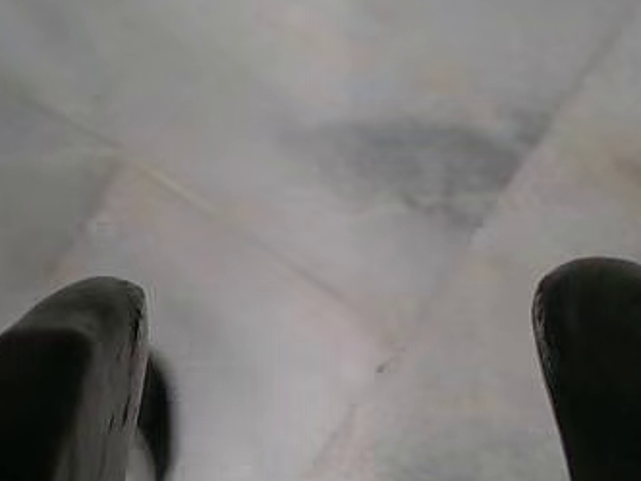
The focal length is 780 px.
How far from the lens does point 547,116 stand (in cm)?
69.3

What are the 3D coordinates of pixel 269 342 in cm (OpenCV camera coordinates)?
(-4.3, 8.5, 65.0)

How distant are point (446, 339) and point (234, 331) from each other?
18.1 centimetres

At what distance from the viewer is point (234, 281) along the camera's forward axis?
0.647 meters

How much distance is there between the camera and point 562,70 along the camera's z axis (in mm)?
695

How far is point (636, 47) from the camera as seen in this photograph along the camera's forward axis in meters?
0.706

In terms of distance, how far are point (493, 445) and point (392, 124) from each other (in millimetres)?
288

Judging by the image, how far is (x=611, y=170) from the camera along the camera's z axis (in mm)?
703

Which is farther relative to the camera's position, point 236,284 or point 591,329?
point 236,284

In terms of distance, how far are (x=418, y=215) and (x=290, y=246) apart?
0.111m

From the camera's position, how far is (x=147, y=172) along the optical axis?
0.637 metres

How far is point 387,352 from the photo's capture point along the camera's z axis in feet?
2.187

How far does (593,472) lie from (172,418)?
58.5 cm

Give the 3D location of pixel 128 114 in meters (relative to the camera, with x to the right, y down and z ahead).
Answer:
(-0.157, -0.102, 0.635)

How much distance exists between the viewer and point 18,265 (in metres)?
0.619

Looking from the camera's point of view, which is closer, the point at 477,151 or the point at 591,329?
the point at 591,329

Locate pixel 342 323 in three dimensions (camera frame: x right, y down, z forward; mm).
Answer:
(18, 70, 661)

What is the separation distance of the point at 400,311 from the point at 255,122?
19.9 centimetres

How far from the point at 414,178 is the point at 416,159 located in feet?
0.053

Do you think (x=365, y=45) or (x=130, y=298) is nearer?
(x=130, y=298)

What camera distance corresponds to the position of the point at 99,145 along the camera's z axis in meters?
0.631
